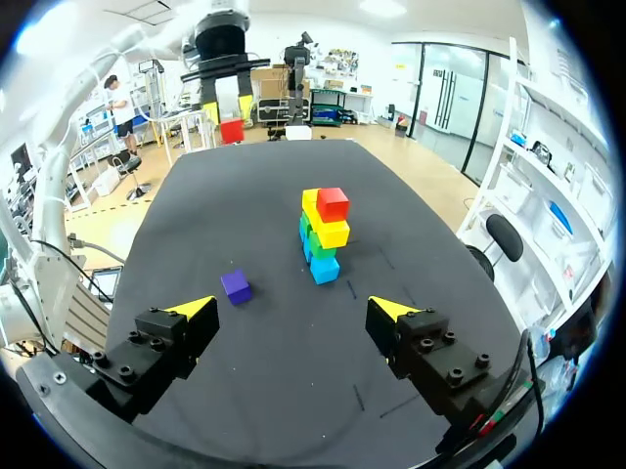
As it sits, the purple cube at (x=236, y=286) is 0.03 m tall.
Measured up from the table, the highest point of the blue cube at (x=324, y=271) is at 0.03 m.
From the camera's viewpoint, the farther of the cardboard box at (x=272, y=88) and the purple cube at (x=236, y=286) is the cardboard box.
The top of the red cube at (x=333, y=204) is 0.12 m above the table.
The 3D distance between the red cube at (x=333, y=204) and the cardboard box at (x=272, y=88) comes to 3.60 m.
